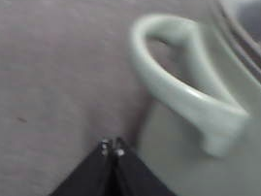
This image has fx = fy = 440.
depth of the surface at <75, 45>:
16 in
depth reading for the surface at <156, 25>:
8 in
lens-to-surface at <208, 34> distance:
8 in
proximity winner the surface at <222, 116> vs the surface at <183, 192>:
The surface at <222, 116>
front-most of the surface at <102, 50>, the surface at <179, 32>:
The surface at <179, 32>
